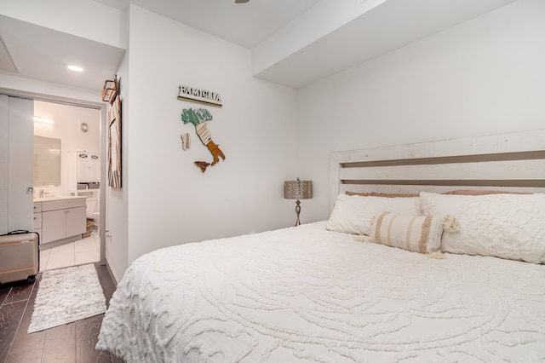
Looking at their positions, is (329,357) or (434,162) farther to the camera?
(434,162)

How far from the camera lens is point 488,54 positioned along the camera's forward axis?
1.82m

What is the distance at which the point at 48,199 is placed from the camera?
4.25 metres

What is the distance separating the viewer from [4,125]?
313 cm

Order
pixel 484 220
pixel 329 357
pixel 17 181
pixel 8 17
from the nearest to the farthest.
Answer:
pixel 329 357 → pixel 484 220 → pixel 8 17 → pixel 17 181

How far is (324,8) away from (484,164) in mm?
1726

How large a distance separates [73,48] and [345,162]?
2.78 meters

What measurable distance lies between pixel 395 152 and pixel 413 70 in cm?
73

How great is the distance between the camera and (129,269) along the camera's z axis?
1456 millimetres

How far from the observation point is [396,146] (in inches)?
89.6

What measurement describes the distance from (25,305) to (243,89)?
298 cm

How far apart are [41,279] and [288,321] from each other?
3.53 metres

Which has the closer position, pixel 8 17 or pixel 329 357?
pixel 329 357

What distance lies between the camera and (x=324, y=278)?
112cm

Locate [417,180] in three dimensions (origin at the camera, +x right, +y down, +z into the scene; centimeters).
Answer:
(125, -1, 218)

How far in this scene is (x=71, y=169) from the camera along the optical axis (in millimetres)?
5336

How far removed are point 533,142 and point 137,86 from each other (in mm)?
2899

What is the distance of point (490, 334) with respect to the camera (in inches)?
27.8

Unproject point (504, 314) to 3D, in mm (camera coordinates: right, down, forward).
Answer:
(746, 429, 814)

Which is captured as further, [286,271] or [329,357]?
[286,271]

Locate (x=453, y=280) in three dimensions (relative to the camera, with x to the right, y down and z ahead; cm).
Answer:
(79, 43, 110)

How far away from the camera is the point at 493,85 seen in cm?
180

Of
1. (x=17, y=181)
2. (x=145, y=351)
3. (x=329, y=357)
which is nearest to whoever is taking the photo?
(x=329, y=357)
